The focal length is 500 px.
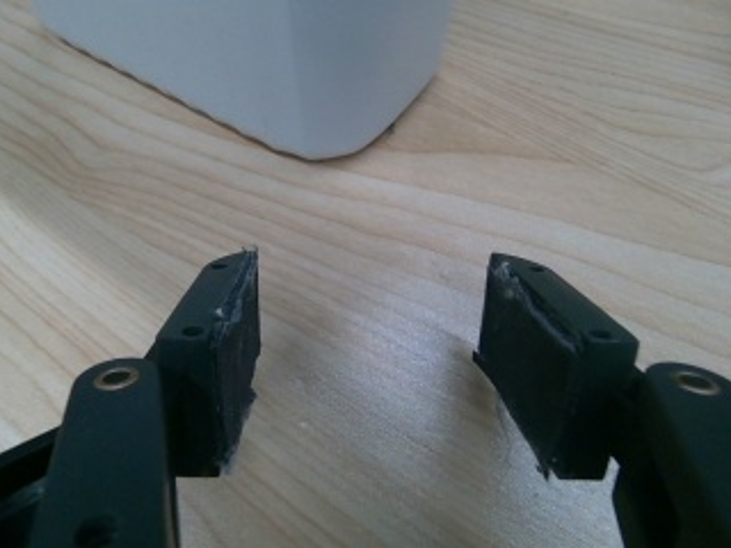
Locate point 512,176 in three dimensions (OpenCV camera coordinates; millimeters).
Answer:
(41, -27, 143)

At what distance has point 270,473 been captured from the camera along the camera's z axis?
9.9 centimetres

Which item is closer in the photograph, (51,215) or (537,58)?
(51,215)

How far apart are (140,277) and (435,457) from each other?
8.2cm

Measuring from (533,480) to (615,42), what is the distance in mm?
154

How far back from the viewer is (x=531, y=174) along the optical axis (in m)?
0.144

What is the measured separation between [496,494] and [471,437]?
12mm

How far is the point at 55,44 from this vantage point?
0.170 m

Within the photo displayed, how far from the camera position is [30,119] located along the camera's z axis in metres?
0.150

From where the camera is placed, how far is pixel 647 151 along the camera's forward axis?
0.493 feet

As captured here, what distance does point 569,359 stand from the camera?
0.237ft

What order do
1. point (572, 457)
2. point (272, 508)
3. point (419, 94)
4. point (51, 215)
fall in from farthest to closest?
point (419, 94)
point (51, 215)
point (272, 508)
point (572, 457)

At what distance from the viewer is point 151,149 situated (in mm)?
145

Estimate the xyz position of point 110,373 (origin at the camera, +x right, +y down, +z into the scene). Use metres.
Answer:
(-0.034, 0.013, 0.064)

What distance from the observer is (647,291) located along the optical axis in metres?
0.125

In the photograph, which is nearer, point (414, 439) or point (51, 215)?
point (414, 439)

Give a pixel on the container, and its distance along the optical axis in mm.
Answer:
(304, 69), 112 mm

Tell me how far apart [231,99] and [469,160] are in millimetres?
69
